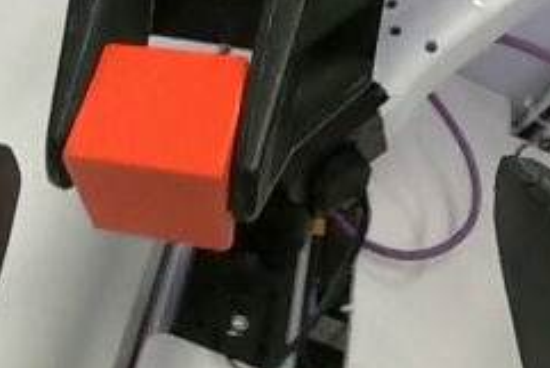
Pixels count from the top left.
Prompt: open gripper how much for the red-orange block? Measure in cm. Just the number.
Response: 3.0

